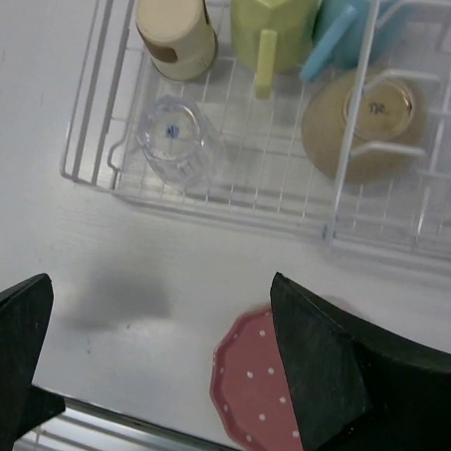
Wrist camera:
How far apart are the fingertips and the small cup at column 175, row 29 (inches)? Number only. 11.6
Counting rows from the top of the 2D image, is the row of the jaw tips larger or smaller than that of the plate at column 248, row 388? Smaller.
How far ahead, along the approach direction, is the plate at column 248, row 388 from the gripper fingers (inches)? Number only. 3.0
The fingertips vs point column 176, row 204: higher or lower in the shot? Lower.
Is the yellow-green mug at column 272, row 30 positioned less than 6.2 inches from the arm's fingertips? No.
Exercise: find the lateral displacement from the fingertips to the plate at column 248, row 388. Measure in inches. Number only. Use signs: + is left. -3.7
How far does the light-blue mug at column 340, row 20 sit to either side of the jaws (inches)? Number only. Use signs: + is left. -5.7
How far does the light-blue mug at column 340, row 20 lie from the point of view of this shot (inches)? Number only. 13.0
